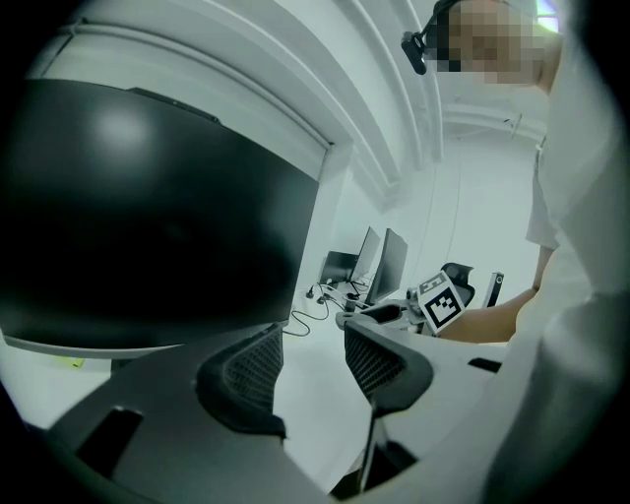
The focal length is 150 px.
distant one of pixel (278, 136), pixel (223, 142): Pixel (278, 136)
depth at pixel (326, 251): 95.7 cm
depth reading for pixel (257, 318): 24.8 cm
pixel (299, 317) z-depth: 55.0 cm
straight-line distance pixel (438, 220) to pixel (299, 317): 162.8 cm
Euclidean pixel (257, 318)–pixel (326, 251): 74.1 cm
